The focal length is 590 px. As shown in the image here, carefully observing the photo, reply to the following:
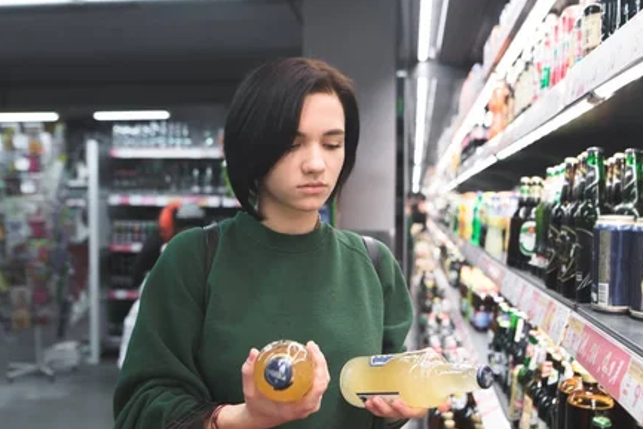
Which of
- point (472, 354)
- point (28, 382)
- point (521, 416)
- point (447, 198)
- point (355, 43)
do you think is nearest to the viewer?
point (521, 416)

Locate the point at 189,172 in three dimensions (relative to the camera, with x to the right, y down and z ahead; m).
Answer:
(-1.51, -0.48, 6.90)

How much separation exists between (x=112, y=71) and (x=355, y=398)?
1091cm

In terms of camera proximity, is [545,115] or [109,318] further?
[109,318]

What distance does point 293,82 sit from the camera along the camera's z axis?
1115mm

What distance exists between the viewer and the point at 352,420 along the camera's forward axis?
1.15m

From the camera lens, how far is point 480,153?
2.96 meters

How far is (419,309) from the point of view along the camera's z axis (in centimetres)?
667

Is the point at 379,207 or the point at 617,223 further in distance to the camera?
the point at 379,207

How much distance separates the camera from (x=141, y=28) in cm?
852

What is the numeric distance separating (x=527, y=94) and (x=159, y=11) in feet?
21.5

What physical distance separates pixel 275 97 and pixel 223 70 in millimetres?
9995

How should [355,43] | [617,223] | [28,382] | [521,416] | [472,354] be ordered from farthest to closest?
[28,382]
[355,43]
[472,354]
[521,416]
[617,223]

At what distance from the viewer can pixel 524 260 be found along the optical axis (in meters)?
2.24

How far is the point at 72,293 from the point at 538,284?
5.90 meters

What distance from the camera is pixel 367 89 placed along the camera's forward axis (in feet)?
12.9

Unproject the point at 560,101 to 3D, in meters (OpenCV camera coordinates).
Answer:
(0.58, -0.27, 1.41)

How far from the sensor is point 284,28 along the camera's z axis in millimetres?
8856

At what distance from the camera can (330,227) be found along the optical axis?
1254 mm

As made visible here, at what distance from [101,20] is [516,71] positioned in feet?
22.8

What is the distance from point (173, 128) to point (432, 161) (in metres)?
13.4

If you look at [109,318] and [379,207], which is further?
[109,318]

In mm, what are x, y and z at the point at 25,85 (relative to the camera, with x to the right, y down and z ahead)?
(-5615, -2458, 11633)
